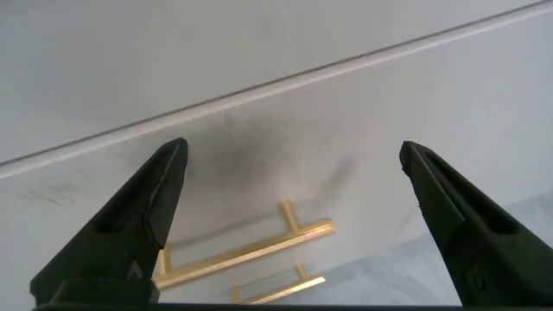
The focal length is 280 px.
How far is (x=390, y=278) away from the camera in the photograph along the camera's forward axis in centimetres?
55.3

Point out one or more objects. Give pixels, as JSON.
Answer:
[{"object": "gold handle", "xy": [251, 253]}]
